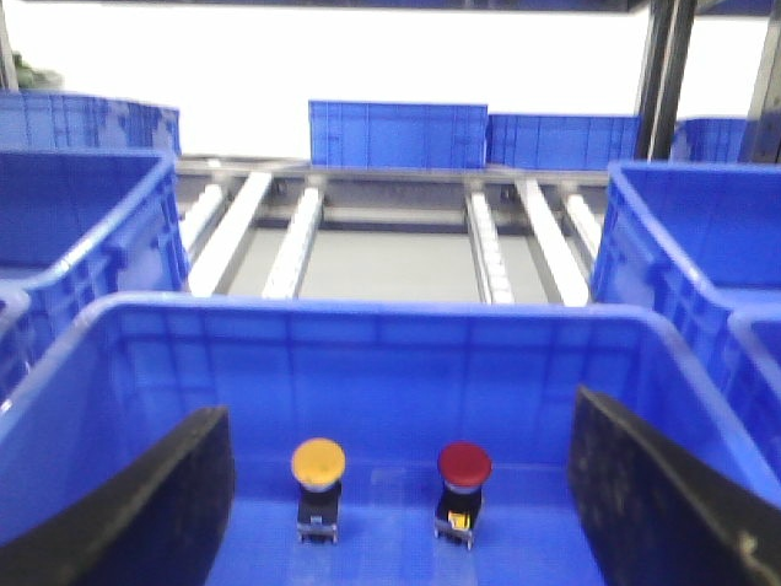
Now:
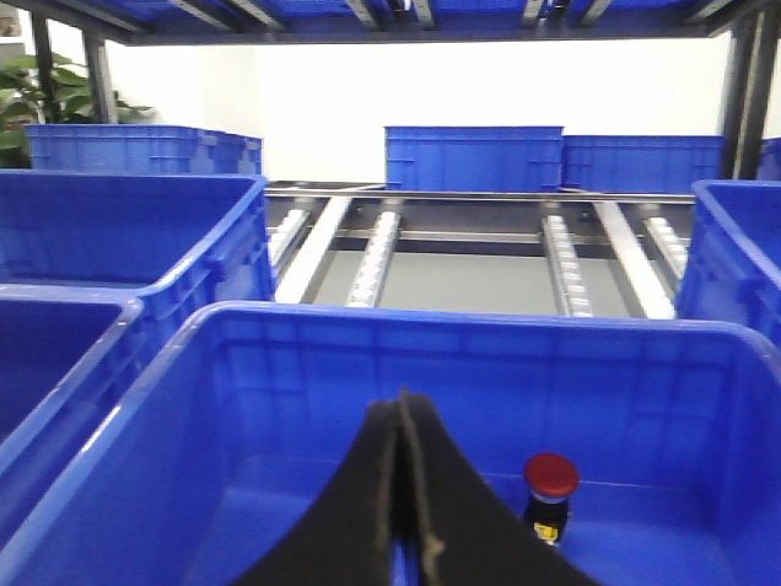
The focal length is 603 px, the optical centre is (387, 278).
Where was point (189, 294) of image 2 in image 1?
[86, 284]
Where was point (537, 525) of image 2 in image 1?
[451, 514]
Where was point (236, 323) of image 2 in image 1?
[136, 318]
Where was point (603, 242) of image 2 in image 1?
[524, 221]
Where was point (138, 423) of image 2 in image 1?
[19, 434]
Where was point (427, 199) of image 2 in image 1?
[351, 178]
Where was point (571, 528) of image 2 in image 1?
[484, 515]
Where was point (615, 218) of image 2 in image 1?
[536, 197]
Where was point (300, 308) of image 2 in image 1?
[207, 301]
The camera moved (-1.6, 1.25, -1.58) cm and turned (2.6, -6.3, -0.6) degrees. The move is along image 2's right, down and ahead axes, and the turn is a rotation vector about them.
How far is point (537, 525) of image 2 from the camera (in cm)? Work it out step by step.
In image 1: (451, 514)
Lens distortion: small
With the camera's turn undone = (451, 514) rotated by (-2.6, 6.3, 0.6) degrees = (518, 552)
Parallax in y = 552 - 525 = 27 px
Pixels from centre = 552 - 278 = 274 px
Depth = (focal length × move down - pixels from centre × move ahead) / parallax = (603 × 1.25 - 274 × (-1.58)) / 27 = (753.75 - (-432.92)) / 27 = 1186.67 / 27 = 44.0 cm
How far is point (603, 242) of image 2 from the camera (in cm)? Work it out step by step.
In image 1: (524, 221)
Lens distortion: small
With the camera's turn undone = (524, 221) rotated by (-2.6, 6.3, 0.6) degrees = (596, 249)
Parallax in x = 596 - 603 = -7 px, too small to triangulate
Estimated depth ≈ 110.4 cm
